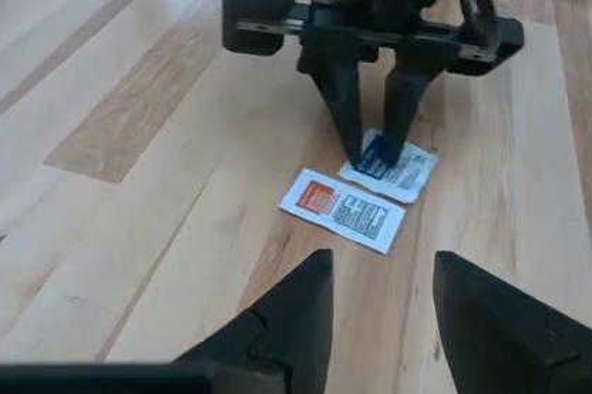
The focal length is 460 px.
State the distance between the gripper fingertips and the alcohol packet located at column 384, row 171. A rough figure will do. 17 cm.
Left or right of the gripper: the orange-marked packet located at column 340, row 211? Left.
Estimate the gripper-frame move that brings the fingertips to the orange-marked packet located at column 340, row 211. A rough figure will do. 1 cm left; 5 cm down; 14 cm forward.
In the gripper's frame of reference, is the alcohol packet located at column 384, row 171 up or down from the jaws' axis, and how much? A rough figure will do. 3 cm down.
